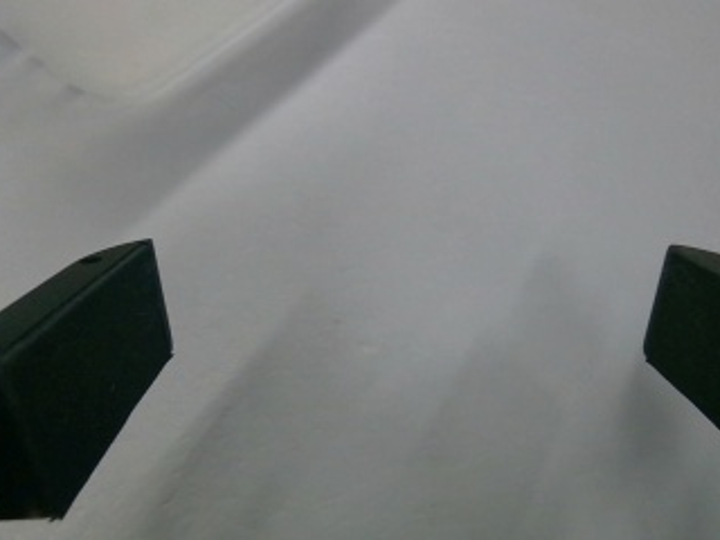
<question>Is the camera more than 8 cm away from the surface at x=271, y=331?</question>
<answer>yep</answer>
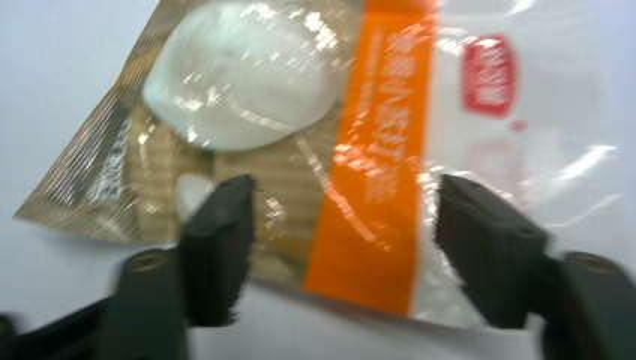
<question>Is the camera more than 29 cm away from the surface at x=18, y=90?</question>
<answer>nope</answer>
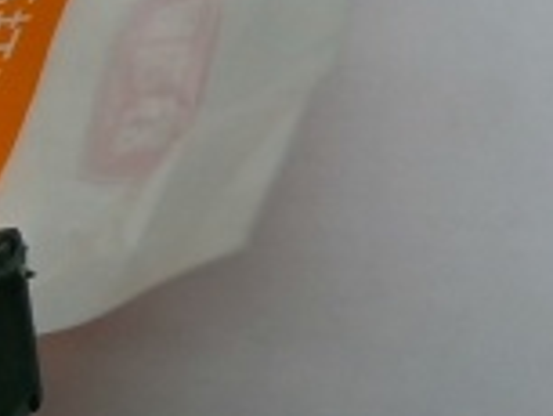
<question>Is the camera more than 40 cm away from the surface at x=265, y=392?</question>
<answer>nope</answer>
